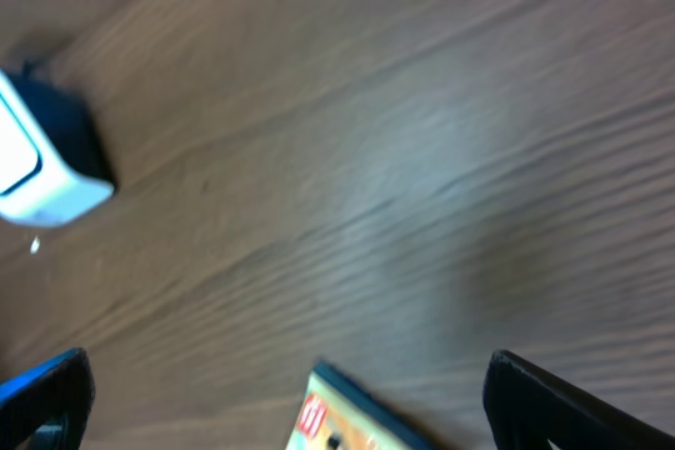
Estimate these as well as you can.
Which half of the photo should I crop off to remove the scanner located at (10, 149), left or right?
Left
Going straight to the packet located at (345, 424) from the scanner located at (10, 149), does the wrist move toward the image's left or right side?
Right
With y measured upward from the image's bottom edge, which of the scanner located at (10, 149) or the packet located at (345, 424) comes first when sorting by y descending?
The scanner
